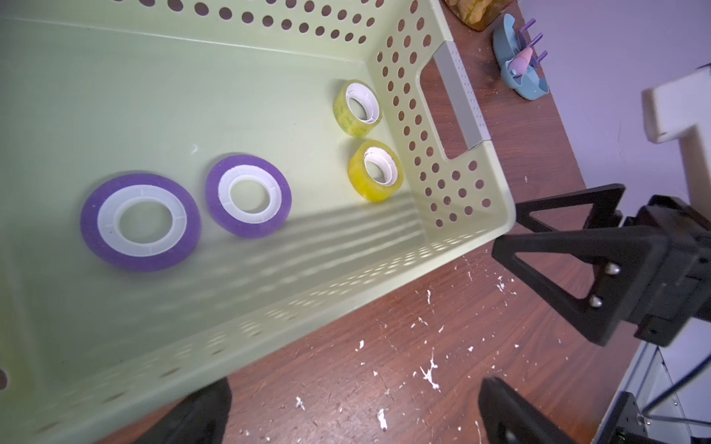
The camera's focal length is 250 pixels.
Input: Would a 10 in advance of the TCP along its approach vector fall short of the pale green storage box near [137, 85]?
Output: no
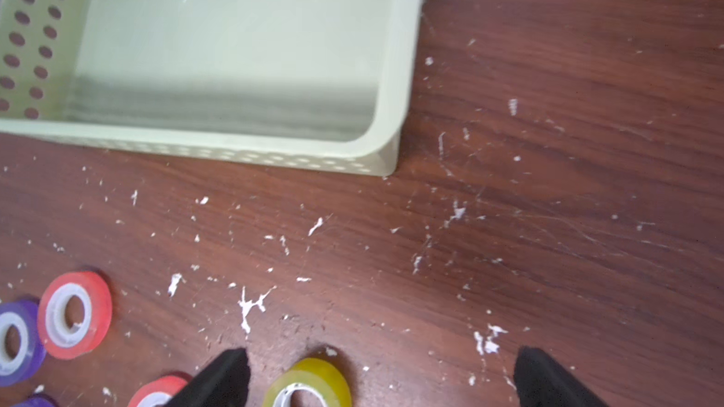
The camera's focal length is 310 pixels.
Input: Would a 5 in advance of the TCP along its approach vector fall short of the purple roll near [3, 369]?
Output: no
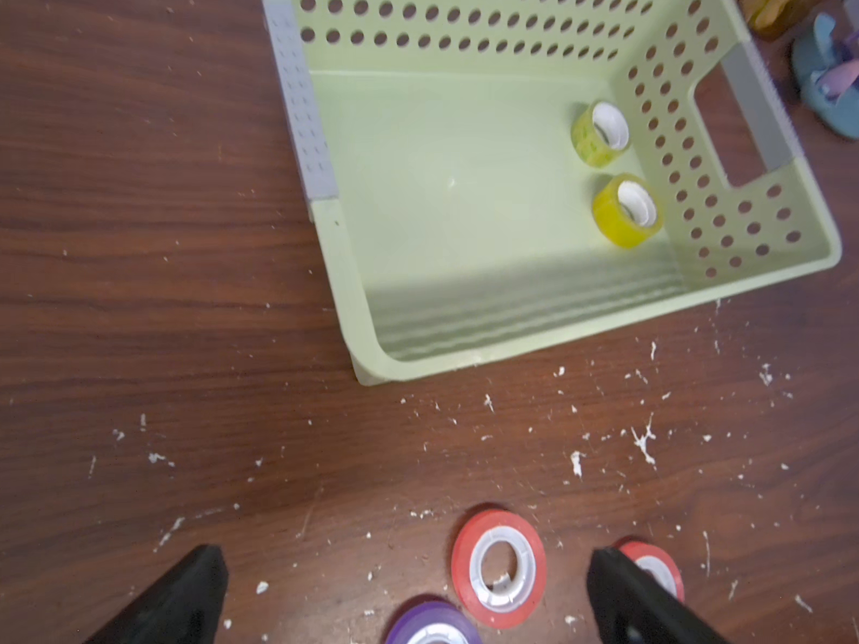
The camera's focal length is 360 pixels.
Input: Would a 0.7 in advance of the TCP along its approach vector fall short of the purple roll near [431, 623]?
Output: yes
